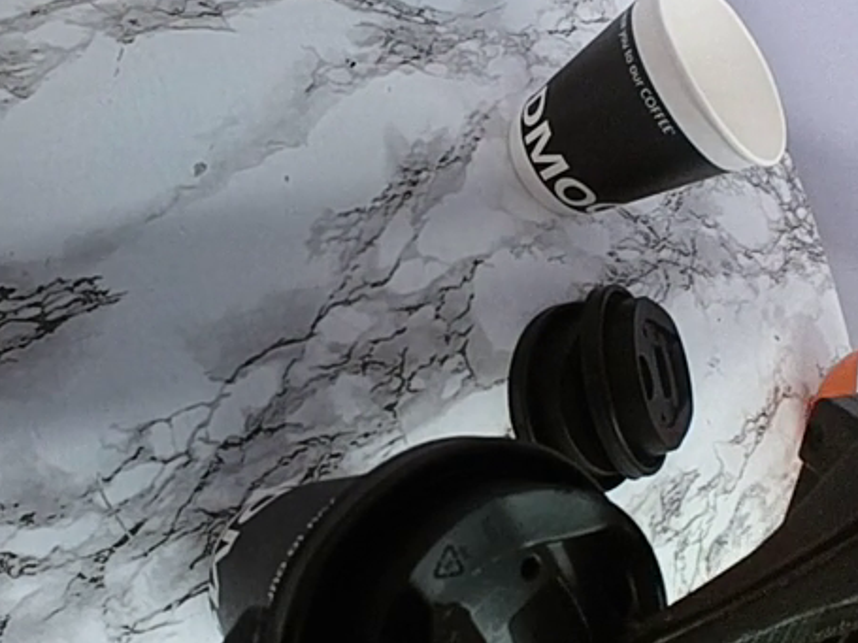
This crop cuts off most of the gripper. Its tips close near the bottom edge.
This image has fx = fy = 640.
The end effector reaches the cup located at (x=664, y=104) with its fingertips after moving 11.5 cm right, 6.6 cm up and 15.6 cm forward.
